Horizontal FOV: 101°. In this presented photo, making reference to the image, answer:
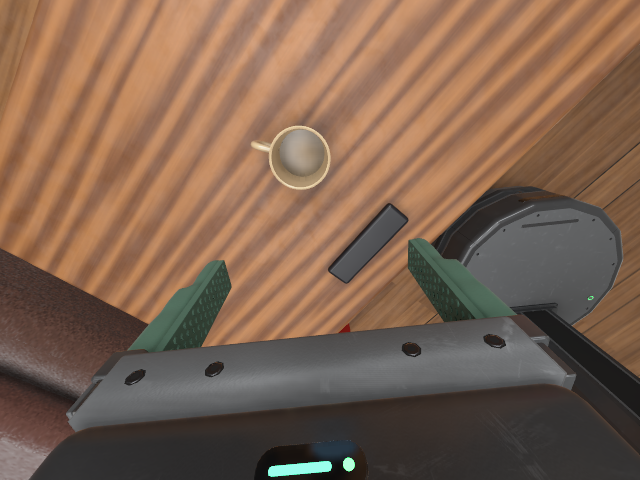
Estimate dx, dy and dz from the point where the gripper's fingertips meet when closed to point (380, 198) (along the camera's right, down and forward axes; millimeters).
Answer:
(125, -99, 374)

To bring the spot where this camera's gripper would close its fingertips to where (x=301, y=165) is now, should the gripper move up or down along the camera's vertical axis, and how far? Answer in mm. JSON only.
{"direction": "up", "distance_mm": 156}

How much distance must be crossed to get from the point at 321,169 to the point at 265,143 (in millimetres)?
108

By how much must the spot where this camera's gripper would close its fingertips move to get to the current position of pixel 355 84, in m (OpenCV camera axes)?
(0.063, -0.284, 0.294)

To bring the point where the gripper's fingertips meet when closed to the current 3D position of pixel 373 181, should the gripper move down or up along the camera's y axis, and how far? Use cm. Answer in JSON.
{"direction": "up", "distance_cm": 13.1}

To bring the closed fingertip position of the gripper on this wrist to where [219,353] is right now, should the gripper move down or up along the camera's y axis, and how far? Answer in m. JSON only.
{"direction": "down", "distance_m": 0.016}

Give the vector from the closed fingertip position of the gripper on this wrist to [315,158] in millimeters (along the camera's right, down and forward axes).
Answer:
(-7, -168, 335)

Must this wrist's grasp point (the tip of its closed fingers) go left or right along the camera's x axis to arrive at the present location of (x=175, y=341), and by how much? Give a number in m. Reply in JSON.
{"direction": "left", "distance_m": 0.054}

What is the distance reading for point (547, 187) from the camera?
1.00 meters

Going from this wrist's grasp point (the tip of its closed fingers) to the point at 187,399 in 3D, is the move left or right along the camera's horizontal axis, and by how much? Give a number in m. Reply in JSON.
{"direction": "left", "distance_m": 0.029}

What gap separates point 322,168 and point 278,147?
8.6cm

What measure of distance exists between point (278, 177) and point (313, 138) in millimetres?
120

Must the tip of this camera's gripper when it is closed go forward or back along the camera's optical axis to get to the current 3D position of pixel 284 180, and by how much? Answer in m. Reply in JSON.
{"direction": "forward", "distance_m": 0.271}

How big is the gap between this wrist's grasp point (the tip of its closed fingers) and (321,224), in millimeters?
396

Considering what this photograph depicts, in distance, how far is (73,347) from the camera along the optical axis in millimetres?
844

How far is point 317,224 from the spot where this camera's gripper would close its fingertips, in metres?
0.40

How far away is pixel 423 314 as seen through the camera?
1.22 metres

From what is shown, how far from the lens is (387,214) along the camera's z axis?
53.2cm

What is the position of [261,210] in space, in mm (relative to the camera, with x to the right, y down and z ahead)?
(-120, -60, 542)

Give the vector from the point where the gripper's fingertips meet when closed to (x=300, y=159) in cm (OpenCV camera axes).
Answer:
(-3.5, -16.6, 33.5)
